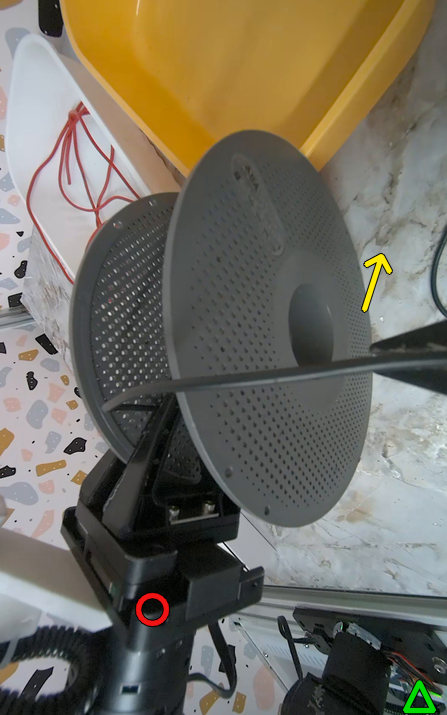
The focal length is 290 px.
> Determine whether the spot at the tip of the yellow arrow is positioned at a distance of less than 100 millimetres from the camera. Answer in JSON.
{"value": false}
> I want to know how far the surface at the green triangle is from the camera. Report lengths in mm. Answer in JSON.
{"value_mm": 346}
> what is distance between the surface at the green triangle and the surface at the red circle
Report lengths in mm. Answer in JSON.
{"value_mm": 471}
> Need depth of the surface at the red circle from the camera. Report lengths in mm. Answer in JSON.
{"value_mm": 103}
